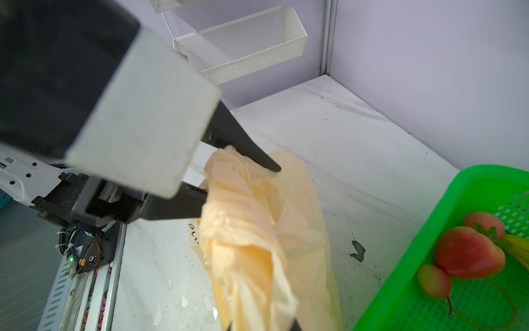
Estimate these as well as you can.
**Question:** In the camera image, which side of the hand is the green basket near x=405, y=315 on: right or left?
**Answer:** right

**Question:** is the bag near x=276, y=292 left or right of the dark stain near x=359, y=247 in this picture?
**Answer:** left

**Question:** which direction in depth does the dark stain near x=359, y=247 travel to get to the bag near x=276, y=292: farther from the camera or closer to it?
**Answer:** closer

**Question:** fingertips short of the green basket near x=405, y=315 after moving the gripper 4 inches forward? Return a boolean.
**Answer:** False

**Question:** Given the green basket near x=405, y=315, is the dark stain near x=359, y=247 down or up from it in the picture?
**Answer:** up

